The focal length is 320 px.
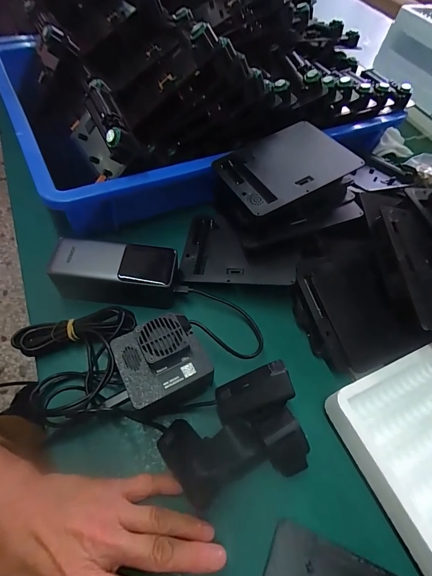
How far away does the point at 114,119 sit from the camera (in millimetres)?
338

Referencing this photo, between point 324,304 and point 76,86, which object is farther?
point 76,86

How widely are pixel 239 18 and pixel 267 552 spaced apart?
0.600 meters

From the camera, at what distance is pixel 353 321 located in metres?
0.363

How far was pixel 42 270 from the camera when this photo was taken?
38.5 cm

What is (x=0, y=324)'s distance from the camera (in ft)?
3.751

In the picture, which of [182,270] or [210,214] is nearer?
[182,270]

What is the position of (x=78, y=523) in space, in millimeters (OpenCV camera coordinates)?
(-98, 168, 225)

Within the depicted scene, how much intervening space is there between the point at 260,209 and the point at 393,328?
0.203 m

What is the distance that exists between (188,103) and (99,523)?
398mm

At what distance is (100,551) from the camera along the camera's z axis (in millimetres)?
216

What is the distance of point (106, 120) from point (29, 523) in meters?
0.368

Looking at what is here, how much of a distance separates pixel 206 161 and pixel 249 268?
139 mm

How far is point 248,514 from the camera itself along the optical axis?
0.265 meters

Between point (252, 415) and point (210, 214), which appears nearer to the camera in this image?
point (252, 415)

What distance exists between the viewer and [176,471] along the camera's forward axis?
0.268m

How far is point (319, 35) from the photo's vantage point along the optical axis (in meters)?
0.490

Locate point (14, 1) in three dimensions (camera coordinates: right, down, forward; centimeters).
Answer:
(-35.4, -50.4, 55.6)

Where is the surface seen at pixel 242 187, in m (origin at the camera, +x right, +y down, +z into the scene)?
(0.029, -0.109, 0.343)

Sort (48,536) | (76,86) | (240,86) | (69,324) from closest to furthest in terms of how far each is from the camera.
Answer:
1. (48,536)
2. (69,324)
3. (240,86)
4. (76,86)

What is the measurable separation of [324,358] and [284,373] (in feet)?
0.279

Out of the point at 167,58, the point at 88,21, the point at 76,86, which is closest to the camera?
the point at 167,58

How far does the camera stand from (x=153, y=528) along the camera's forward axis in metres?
0.234
